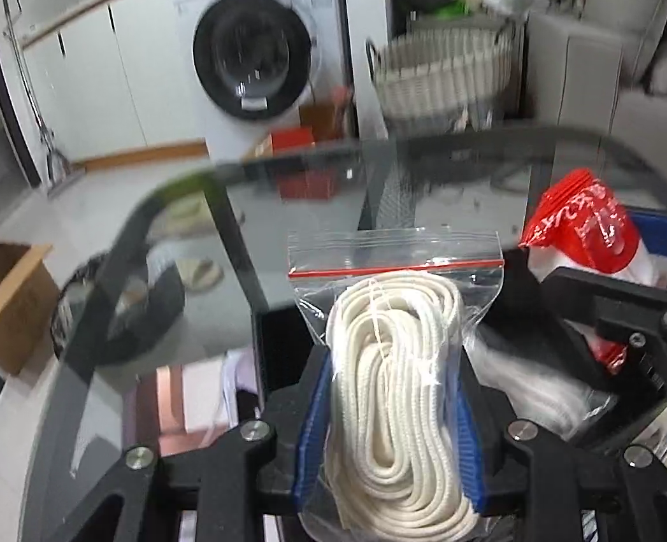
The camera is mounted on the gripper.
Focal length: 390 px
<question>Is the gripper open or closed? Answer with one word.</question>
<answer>Closed</answer>
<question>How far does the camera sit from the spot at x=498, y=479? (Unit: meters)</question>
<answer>Depth: 0.065 m.</answer>
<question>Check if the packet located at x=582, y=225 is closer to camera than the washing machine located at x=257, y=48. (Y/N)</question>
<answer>Y</answer>
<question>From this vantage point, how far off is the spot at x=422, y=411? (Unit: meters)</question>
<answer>Depth: 0.097 m.</answer>
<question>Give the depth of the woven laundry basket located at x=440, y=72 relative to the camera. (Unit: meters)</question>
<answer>That's 0.878 m.</answer>
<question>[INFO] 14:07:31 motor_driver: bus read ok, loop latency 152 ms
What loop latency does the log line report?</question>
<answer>152 ms</answer>
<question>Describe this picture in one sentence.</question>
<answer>A black gripper with blue pads holds a clear zip bag of coiled white cord above a glass table, with household items in the room behind.</answer>
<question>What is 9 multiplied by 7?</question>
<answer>63</answer>
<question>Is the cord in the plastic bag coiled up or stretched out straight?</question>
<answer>Coiled up</answer>
